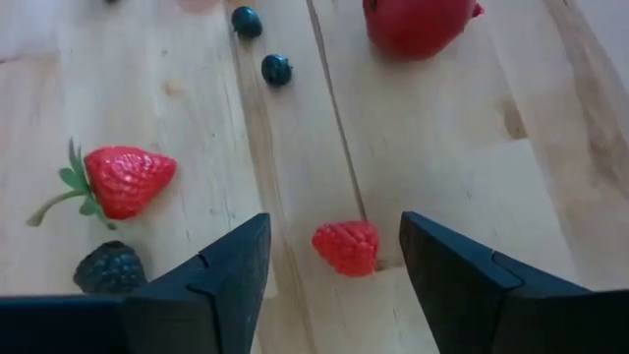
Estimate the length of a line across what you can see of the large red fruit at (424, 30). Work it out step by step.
Actual size ≈ 4.1 cm
Opposite edges: (368, 30), (463, 30)
Size in the image = 463 - 368 = 95 px
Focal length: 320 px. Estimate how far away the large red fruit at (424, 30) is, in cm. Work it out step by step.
Depth = focal length * actual size / size in the image = 320 * 4.1 / 95 = 13.8 cm
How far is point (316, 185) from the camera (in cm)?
14.9
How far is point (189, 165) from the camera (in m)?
0.152
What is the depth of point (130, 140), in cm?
15.4
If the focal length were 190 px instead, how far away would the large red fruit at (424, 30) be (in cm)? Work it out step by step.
Depth = focal length * actual size / size in the image = 190 * 4.1 / 95 = 8.2 cm
